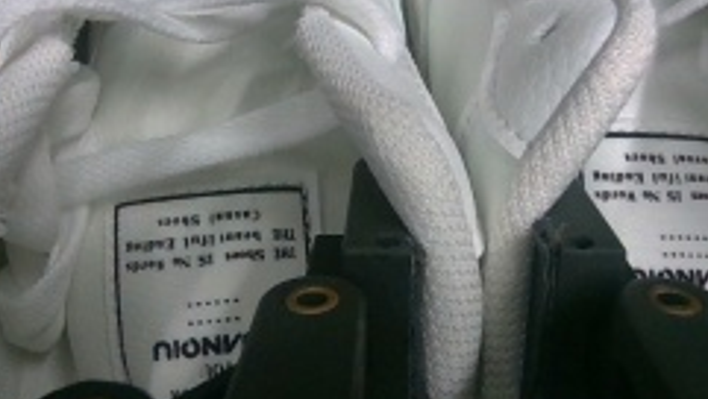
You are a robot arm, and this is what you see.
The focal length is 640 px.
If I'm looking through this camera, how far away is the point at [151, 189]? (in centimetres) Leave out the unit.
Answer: 13.0
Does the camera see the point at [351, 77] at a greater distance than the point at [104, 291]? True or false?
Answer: false
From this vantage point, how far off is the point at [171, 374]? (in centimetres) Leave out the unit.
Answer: 11.8
